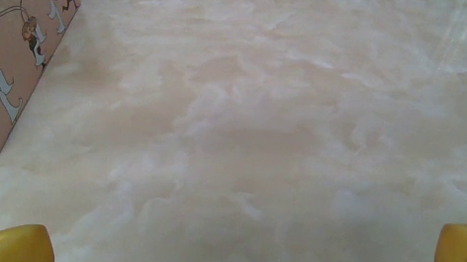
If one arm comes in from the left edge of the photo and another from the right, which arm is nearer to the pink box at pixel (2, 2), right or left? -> left
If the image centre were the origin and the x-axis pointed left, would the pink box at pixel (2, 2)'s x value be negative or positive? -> positive
